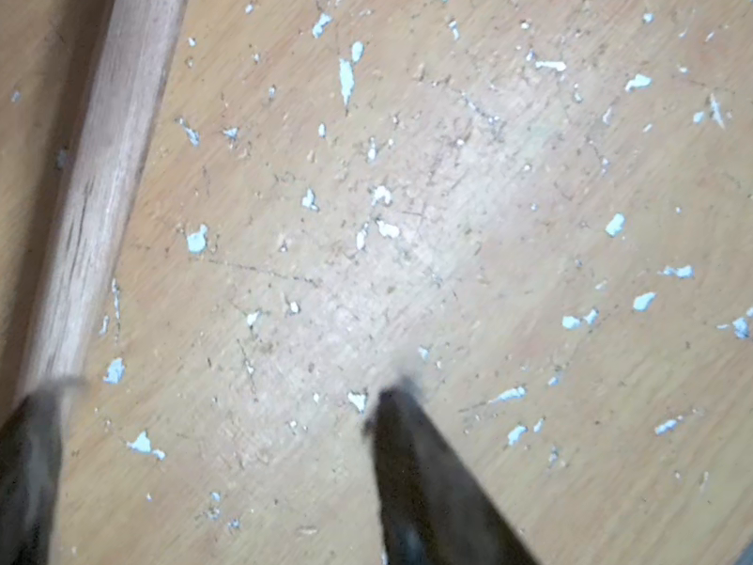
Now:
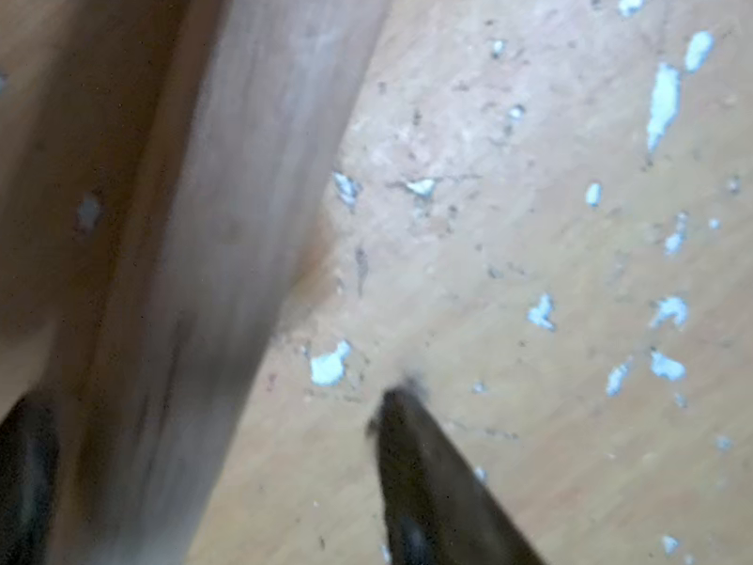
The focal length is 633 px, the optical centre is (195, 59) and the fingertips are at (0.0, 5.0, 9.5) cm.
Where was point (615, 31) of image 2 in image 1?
[313, 45]
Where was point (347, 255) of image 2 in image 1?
[198, 173]
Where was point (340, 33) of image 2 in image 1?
[149, 55]
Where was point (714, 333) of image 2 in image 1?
[409, 206]
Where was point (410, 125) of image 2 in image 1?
[220, 100]
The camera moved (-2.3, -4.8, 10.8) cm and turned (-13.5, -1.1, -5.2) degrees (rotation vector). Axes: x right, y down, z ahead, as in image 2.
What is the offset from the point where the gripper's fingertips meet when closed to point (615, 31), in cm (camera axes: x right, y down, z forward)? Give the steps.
Same point in image 1: (313, 45)
Lens distortion: small
Without the rotation = (313, 45) rotated by (13.5, 1.1, 5.2) degrees = (337, -96)
Parallax in x = 337 − 615 = -278 px
Pixels from centre = 337 − 195 = 142 px
Depth = (focal length × move right − pixels from centre × move ahead) / parallax = (633 × (-2.3) − 142 × 10.8) / (-278) = (-1455.9 − 1533.6) / (-278) = -2989.5 / (-278) = 10.8 cm
Right of the camera = (x − centre x) × depth / focal length = (615 − 195) × 10.8 / 633 = 7.2 cm
Down from the camera = (y − centre y) × depth / focal length = (31 − 59) × 10.8 / 633 = -0.5 cm
From the fingertips = (right, down, depth) − fingertips = (7.2, -0.5, 10.8) − (0.0, 5.0, 9.5) = (7.2, -5.5, 1.3) cm
Between the fingers? no
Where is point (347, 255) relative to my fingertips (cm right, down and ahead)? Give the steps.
Same point in image 1: (198, 173)
Lens distortion: small
Without the rotation = (198, 173) rotated by (13.5, 1.1, 5.2) degrees = (207, 23)
Parallax in y = 23 − 255 = -232 px
Pixels from centre = 23 − 59 = -36 px
Depth = (focal length × move down − pixels from centre × move ahead) / parallax = (633 × (-4.8) − (-36) × 10.8) / (-232) = (-3038.4 − (-388.8)) / (-232) = -2649.6 / (-232) = 11.4 cm
Right of the camera ≈ 2.7 cm
Down from the camera ≈ 3.3 cm
From the fingertips = (right, down, depth) − fingertips = (2.7, 3.3, 11.4) − (0.0, 5.0, 9.5) = (2.7, -1.7, 1.9) cm
Between the fingers? no
